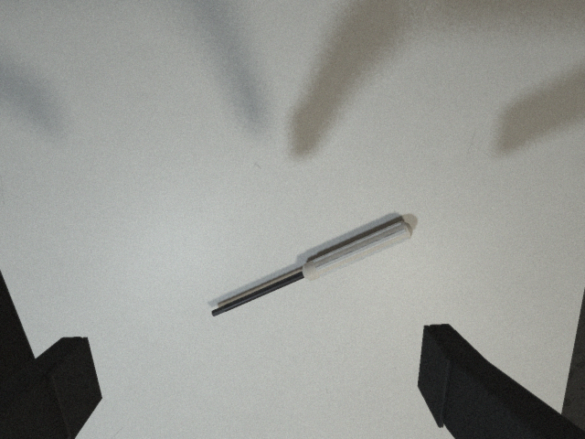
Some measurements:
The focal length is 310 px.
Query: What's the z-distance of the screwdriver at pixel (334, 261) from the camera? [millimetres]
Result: 206 mm.
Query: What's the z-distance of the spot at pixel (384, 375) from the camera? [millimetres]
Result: 249 mm.
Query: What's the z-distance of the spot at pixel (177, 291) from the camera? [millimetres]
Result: 227 mm.
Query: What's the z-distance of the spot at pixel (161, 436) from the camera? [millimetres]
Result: 266 mm.
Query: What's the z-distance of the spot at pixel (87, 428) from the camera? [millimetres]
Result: 264 mm.
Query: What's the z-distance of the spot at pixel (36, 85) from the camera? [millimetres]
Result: 188 mm.
